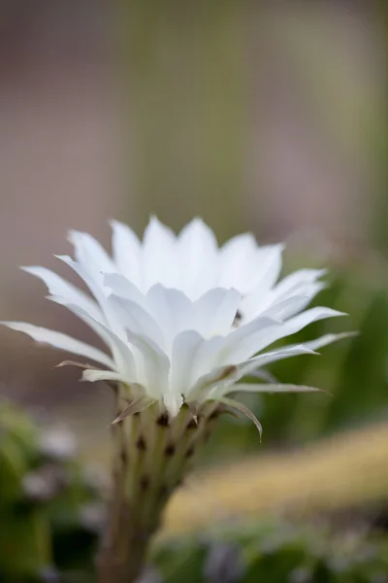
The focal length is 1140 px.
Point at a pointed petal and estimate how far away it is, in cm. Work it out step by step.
Pixel: (273, 388)
Edge pixels: (229, 387), (326, 391)
Apparent size = √((326 - 229)² + (391 - 387)²) = 97 px
True size ≈ 2.8 cm
Distance = focal length · true size / apparent size = 1140 · 2.8 / 97 = 32.9 cm
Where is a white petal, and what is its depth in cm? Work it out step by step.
Pixel: (274, 331)
Edge pixels: (231, 348), (341, 312)
Apparent size = √((341 - 231)² + (348 - 312)²) = 116 px
True size ≈ 3.2 cm
Distance = focal length · true size / apparent size = 1140 · 3.2 / 116 = 31.4 cm
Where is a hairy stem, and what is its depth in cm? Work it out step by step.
Pixel: (145, 482)
Edge pixels: (112, 581), (166, 414)
Apparent size = √((166 - 112)² + (581 - 414)²) = 176 px
True size ≈ 5.1 cm
Distance = focal length · true size / apparent size = 1140 · 5.1 / 176 = 33.0 cm
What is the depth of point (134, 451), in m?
0.332
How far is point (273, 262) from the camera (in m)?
0.344
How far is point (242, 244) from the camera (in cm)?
36.1
